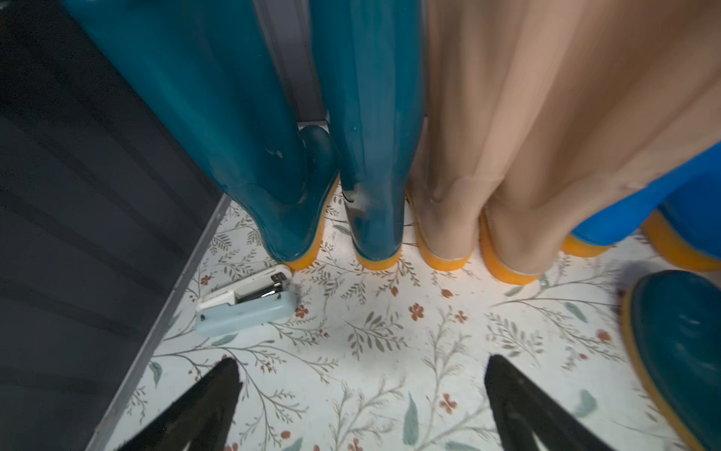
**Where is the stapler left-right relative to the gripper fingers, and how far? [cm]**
12.2 left

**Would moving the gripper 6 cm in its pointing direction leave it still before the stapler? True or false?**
True

